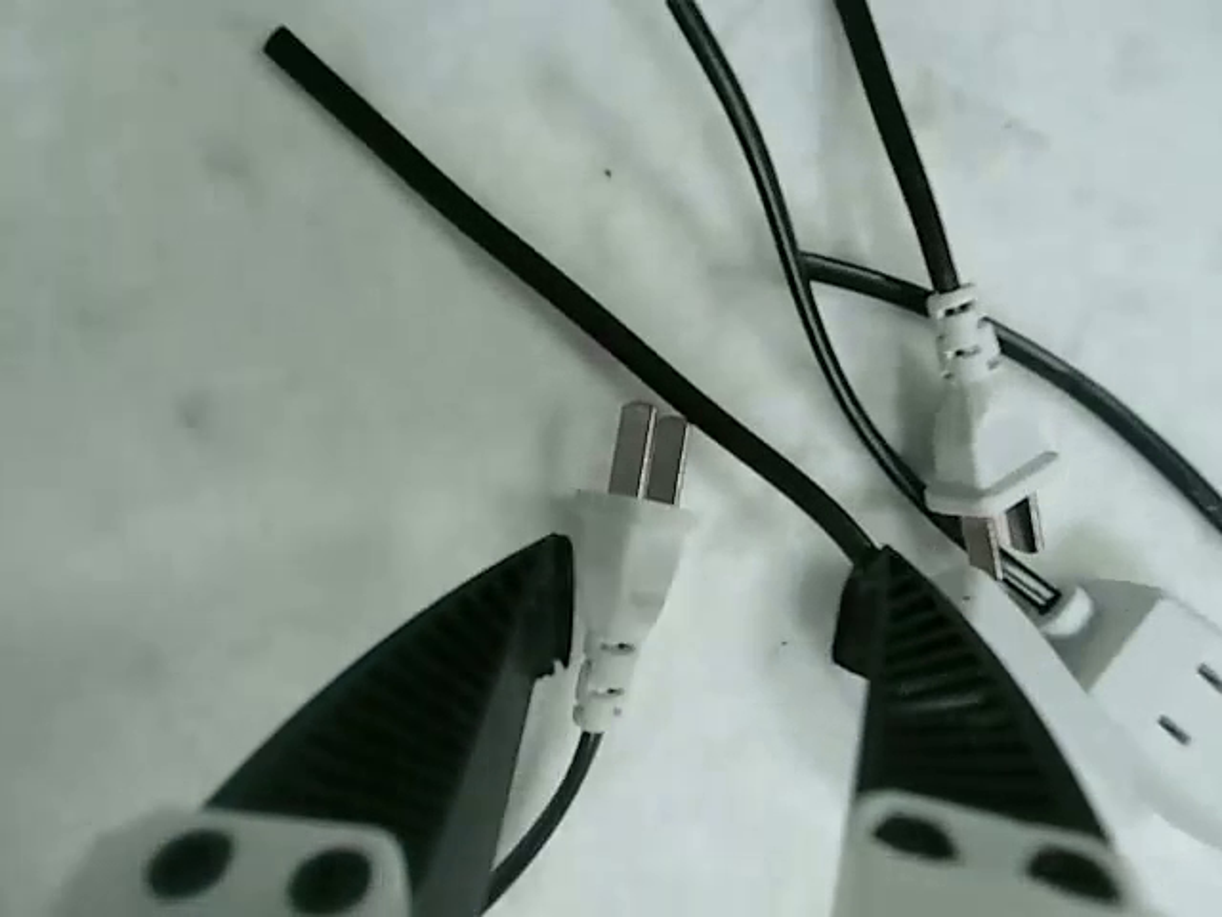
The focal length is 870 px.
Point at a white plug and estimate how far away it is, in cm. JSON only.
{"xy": [631, 533], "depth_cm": 12.8}
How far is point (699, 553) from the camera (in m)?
0.16
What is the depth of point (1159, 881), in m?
0.18
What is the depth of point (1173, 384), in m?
0.17
